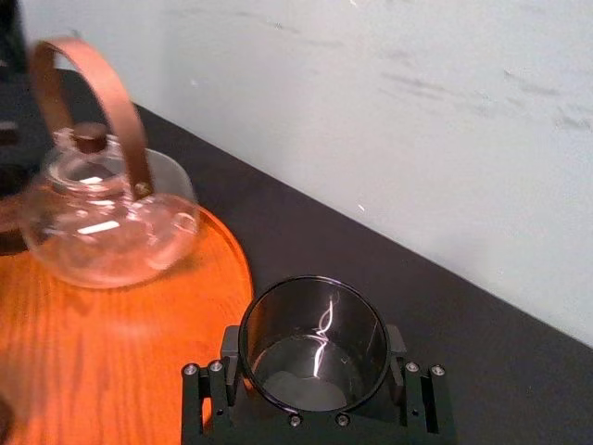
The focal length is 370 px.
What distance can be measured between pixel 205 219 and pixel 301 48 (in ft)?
0.668

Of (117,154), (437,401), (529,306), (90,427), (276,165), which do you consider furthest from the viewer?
(276,165)

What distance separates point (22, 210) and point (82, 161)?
2.99 inches

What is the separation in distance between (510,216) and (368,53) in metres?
0.191

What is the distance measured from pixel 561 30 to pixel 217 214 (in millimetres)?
340

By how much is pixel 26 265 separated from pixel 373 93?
0.360 metres

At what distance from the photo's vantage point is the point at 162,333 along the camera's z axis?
0.955 ft

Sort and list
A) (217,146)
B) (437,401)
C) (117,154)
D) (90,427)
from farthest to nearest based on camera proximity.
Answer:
1. (217,146)
2. (117,154)
3. (90,427)
4. (437,401)

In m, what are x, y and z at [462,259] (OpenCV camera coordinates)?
(0.165, 0.031, 0.364)

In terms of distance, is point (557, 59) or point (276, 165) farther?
point (276, 165)

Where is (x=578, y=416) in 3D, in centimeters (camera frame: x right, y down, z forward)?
(20.7, 13.9, 26.7)

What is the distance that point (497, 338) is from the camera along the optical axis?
31.4cm

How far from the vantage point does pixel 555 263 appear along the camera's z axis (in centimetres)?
30.9

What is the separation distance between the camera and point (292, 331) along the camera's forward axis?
0.204m

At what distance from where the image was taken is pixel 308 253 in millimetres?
379

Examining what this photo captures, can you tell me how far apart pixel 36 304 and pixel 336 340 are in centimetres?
26.0

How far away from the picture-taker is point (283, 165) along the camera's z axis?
468 millimetres

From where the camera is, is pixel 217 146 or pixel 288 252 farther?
pixel 217 146

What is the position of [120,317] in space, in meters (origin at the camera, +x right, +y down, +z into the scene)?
(-0.146, 0.074, 0.299)

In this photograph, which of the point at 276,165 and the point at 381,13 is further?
the point at 276,165

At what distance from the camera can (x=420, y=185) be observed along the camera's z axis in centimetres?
35.8

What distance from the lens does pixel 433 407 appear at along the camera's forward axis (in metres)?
0.143

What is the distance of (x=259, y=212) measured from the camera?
1.399 feet
